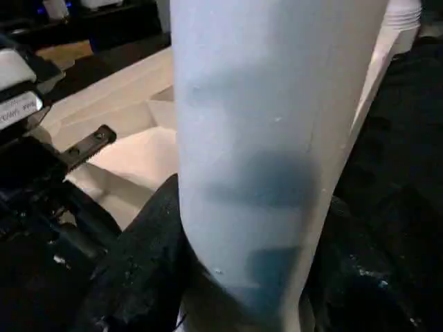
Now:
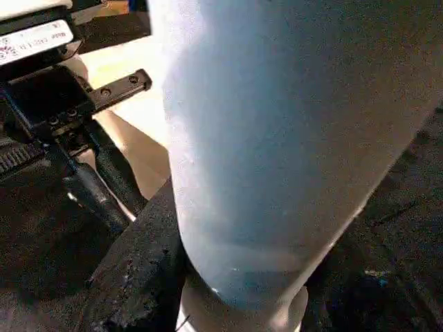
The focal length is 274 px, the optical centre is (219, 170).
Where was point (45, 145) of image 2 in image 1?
[22, 215]
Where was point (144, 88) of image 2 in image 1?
[109, 141]
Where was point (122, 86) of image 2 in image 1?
[88, 143]
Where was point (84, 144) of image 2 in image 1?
[60, 207]
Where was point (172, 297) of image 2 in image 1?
on the gripper
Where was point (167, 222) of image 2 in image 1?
on the gripper
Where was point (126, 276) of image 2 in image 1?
on the gripper
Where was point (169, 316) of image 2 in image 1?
on the gripper
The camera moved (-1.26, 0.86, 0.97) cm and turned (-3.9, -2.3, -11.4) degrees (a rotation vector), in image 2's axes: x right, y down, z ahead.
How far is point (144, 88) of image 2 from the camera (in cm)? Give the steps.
In image 1: (109, 141)
Lens distortion: small
Without the rotation = (109, 141) rotated by (3.9, 2.3, 11.4) degrees = (130, 103)
Parallax in y = 103 - 88 = 15 px
Pixels from centre = 103 - 170 = -67 px
Depth = (focal length · move down - pixels from centre · move ahead) / parallax = (274 · 0.86 - (-67) · 0.97) / 15 = (235.64 - (-64.99)) / 15 = 300.63 / 15 = 20.0 cm
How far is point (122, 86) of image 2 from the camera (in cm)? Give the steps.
In image 1: (88, 143)
Lens distortion: small
Without the rotation = (88, 143) rotated by (3.9, 2.3, 11.4) degrees = (109, 101)
Parallax in y = 101 - 86 = 15 px
Pixels from centre = 101 - 170 = -69 px
Depth = (focal length · move down - pixels from centre · move ahead) / parallax = (274 · 0.86 - (-69) · 0.97) / 15 = (235.64 - (-66.93)) / 15 = 302.57 / 15 = 20.2 cm
